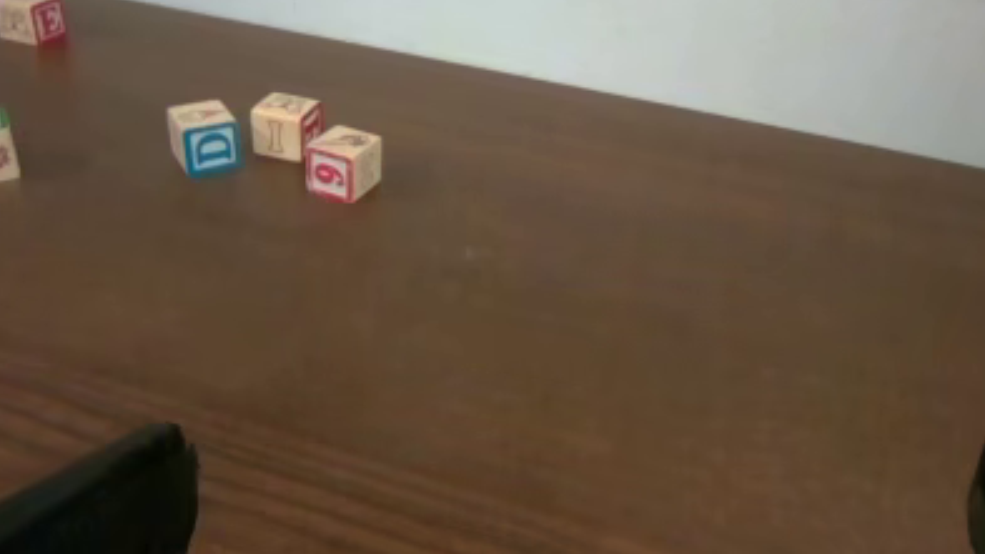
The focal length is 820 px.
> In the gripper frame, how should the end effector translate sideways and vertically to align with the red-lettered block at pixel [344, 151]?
Left by 13.1 cm, down by 10.5 cm
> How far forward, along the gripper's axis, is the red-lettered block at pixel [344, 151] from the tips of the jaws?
Approximately 33.8 cm
